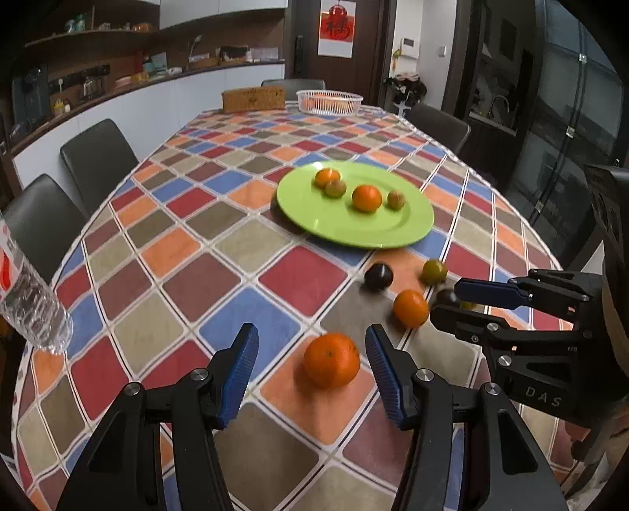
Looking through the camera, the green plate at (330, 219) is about 29.8 cm away.
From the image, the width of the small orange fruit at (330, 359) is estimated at 3.9 cm.
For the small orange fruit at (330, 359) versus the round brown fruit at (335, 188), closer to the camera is the small orange fruit.
